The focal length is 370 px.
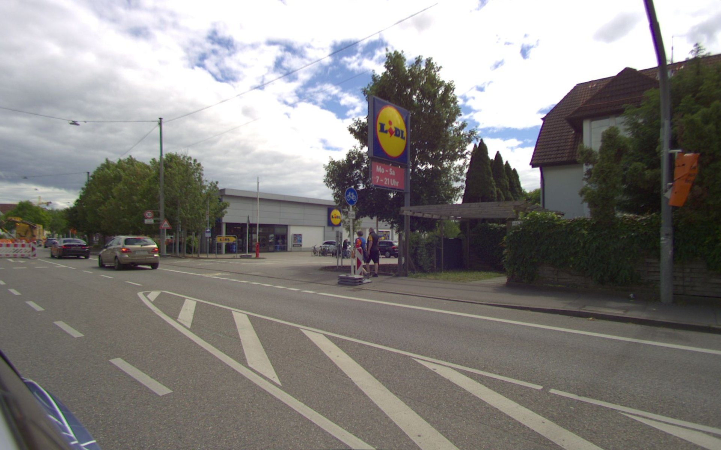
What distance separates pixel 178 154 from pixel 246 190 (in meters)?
12.6

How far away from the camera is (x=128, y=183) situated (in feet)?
120

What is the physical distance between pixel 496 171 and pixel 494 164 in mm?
399

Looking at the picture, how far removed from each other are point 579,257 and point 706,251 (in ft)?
8.12

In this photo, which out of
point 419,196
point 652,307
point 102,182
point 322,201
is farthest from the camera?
point 322,201

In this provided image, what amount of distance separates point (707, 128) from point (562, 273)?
175 inches

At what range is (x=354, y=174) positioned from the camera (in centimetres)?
1937

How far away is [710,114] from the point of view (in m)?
8.14

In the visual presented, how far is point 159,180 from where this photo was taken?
3218cm

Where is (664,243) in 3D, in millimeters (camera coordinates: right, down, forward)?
(6989, 426, 8447)

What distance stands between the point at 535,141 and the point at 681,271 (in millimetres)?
14561

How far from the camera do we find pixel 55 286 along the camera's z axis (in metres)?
10.7

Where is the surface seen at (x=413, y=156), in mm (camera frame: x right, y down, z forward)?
(3088, -3437, 19648)

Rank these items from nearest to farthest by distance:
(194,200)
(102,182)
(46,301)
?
(46,301) < (194,200) < (102,182)

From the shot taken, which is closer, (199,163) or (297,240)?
(199,163)

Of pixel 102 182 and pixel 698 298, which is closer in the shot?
pixel 698 298

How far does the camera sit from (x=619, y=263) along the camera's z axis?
9244 millimetres

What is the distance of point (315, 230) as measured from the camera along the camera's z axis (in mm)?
50625

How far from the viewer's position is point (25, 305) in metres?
7.69

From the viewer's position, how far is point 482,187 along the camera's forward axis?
59.3 feet

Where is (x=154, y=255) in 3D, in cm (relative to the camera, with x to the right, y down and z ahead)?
(-911, 143, 1704)

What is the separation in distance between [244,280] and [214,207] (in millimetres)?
16755

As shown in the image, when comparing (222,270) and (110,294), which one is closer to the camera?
(110,294)
